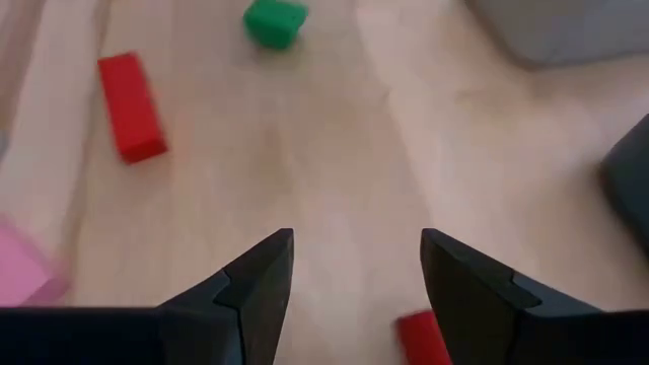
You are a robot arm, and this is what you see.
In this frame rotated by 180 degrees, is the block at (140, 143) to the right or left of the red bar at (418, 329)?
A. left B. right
B. right
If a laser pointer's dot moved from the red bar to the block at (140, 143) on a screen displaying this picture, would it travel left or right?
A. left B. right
A. left
